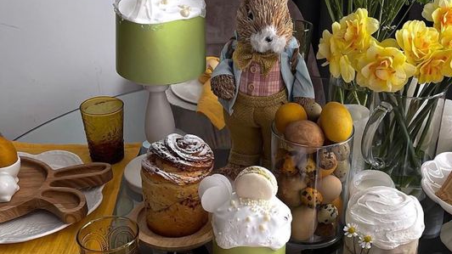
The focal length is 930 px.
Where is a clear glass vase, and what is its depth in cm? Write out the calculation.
Pixel: (403, 133)
Edge pixels: (394, 183), (418, 85)
Size in the image = √((418 − 394)² + (183 − 85)²) = 101 px
Physical size ≈ 14.8 cm
Depth = focal length × physical size ÷ size in the image = 930 × 14.8 ÷ 101 = 136.3 cm
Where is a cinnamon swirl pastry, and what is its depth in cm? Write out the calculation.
Pixel: (176, 184)
Edge pixels: (169, 237), (181, 136)
Size in the image = √((181 − 169)² + (237 − 136)²) = 102 px
Physical size ≈ 13.8 cm
Depth = focal length × physical size ÷ size in the image = 930 × 13.8 ÷ 102 = 125.8 cm
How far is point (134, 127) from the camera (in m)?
1.653
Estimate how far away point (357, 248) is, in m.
1.226
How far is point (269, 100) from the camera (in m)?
1.367
